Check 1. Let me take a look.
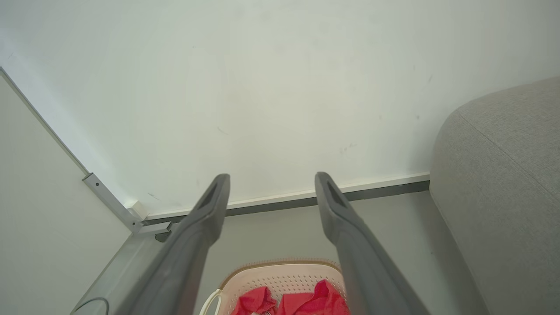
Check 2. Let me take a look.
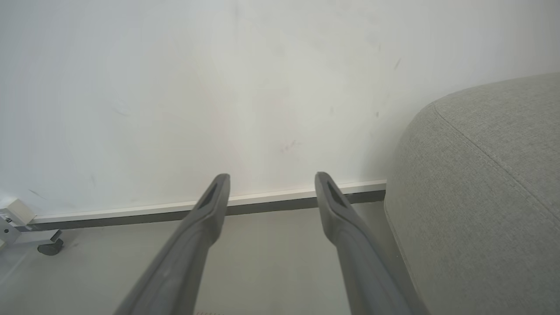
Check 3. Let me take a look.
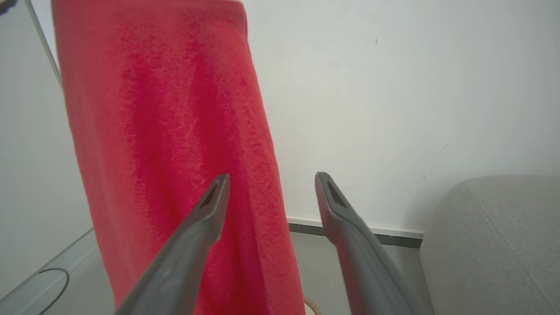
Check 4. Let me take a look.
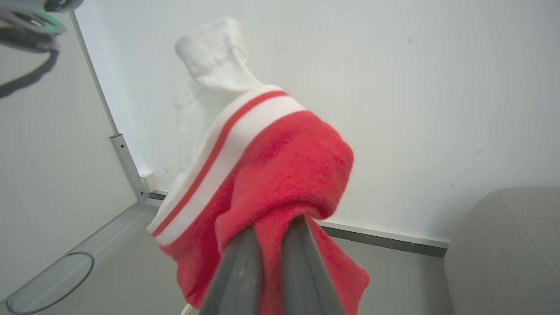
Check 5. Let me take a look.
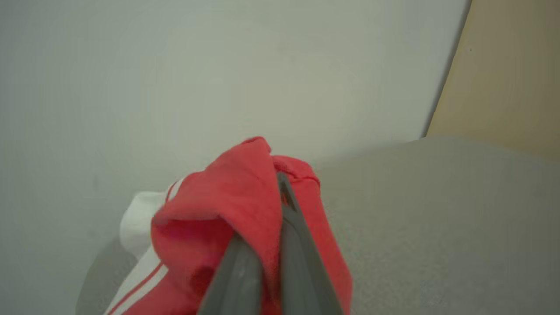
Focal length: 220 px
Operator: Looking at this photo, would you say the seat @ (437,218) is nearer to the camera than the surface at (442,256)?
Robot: No.
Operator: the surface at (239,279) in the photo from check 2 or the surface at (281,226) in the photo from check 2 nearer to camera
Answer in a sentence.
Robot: Of the surface at (239,279) in the photo from check 2 and the surface at (281,226) in the photo from check 2, the lower depth value goes to the surface at (239,279) in the photo from check 2.
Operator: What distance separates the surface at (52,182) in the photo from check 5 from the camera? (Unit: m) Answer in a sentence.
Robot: The camera's distance to the surface at (52,182) in the photo from check 5 comes out to 0.308 m.
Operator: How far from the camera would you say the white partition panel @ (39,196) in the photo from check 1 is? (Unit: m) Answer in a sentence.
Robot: The estimated depth of the white partition panel @ (39,196) in the photo from check 1 from the camera is 0.608 m.
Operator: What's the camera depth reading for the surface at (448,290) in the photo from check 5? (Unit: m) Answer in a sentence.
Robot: From where the picture was taken, the surface at (448,290) in the photo from check 5 is about 0.188 m away.
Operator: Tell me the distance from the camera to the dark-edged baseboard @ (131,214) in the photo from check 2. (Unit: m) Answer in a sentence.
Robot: From where the picture was taken, the dark-edged baseboard @ (131,214) in the photo from check 2 is about 0.652 m away.
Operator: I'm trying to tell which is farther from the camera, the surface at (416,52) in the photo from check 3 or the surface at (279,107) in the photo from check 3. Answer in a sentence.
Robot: Out of the surface at (416,52) in the photo from check 3 and the surface at (279,107) in the photo from check 3, the one further from the camera is the surface at (279,107) in the photo from check 3.
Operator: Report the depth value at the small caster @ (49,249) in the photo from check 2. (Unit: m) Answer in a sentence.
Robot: As far as I can tell, the small caster @ (49,249) in the photo from check 2 is 0.599 m from the camera.
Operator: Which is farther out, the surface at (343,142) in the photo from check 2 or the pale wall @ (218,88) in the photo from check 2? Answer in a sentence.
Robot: Of the two, the surface at (343,142) in the photo from check 2 and the pale wall @ (218,88) in the photo from check 2, the farther is the surface at (343,142) in the photo from check 2.
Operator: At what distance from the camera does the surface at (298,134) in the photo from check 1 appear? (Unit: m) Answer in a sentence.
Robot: The surface at (298,134) in the photo from check 1 is at a depth of 0.637 m.
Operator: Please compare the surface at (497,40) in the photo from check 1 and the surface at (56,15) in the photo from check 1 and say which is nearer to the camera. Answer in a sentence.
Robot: Of the surface at (497,40) in the photo from check 1 and the surface at (56,15) in the photo from check 1, the one in front from the camera's view is the surface at (497,40) in the photo from check 1.
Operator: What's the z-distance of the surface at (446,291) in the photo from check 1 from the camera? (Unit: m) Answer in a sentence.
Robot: The estimated depth of the surface at (446,291) in the photo from check 1 from the camera is 0.427 m.
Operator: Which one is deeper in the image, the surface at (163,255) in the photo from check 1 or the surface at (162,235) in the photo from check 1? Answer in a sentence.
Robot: Looking at the surface at (162,235) in the photo from check 1 and the surface at (163,255) in the photo from check 1, the one further back is the surface at (162,235) in the photo from check 1.
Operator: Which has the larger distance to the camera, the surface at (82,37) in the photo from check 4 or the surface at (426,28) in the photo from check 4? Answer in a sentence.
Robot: Checking the surface at (82,37) in the photo from check 4 against the surface at (426,28) in the photo from check 4, the farther from the camera turns out to be the surface at (82,37) in the photo from check 4.
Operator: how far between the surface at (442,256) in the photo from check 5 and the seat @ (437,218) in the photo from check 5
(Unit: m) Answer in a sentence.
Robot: A straight line from the surface at (442,256) in the photo from check 5 to the seat @ (437,218) in the photo from check 5 would be 0.073 m long.
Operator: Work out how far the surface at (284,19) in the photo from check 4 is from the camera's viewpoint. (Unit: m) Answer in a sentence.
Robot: The surface at (284,19) in the photo from check 4 sits 0.505 m from the camera.
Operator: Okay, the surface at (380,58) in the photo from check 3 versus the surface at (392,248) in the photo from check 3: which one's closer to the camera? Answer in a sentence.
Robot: In the comparison between the surface at (380,58) in the photo from check 3 and the surface at (392,248) in the photo from check 3, the closer to the camera is the surface at (380,58) in the photo from check 3.
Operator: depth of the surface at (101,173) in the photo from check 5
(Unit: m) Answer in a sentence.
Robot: Along the camera's viewing axis, the surface at (101,173) in the photo from check 5 is 0.344 m out.
